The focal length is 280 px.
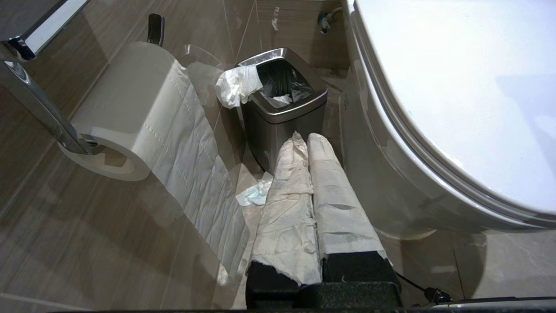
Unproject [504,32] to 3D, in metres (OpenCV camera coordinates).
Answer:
(0.404, -0.233, 0.498)

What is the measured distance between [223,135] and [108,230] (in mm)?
416

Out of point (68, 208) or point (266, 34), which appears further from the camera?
point (266, 34)

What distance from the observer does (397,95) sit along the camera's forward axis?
1.402ft

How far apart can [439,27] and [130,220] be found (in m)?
0.596

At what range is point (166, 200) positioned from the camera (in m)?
0.426

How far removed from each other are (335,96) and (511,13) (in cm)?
58.5

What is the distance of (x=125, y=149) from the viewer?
0.189m

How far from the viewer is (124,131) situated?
190 mm

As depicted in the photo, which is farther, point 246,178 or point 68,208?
point 246,178

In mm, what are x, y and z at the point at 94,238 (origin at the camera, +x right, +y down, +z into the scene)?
(-188, 77, 284)

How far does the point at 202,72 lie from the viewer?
0.524 metres

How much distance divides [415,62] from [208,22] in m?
0.378

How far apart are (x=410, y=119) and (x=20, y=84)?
1.361 ft

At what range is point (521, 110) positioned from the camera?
1.329 feet

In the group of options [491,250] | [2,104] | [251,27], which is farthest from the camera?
[251,27]

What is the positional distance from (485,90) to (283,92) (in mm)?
510

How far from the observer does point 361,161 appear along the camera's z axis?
74.8 cm

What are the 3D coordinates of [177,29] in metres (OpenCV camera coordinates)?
(-0.151, -0.199, 0.417)

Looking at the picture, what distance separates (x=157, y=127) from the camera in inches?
8.47

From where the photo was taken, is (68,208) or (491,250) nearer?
(68,208)

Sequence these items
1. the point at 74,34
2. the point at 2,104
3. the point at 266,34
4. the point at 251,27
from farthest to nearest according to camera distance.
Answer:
the point at 266,34
the point at 251,27
the point at 74,34
the point at 2,104

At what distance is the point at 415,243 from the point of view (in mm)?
722
